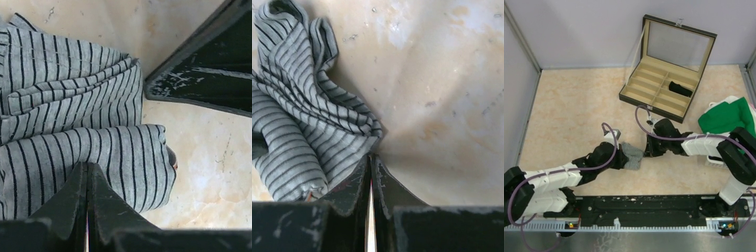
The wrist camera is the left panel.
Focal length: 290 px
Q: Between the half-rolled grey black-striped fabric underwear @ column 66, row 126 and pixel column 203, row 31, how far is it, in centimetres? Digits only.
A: 8.9
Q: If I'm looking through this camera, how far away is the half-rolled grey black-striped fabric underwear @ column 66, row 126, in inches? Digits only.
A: 6.1
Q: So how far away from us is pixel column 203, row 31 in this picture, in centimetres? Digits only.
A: 16.3
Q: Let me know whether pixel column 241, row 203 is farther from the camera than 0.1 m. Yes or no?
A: yes
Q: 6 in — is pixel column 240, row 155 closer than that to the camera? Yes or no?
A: no
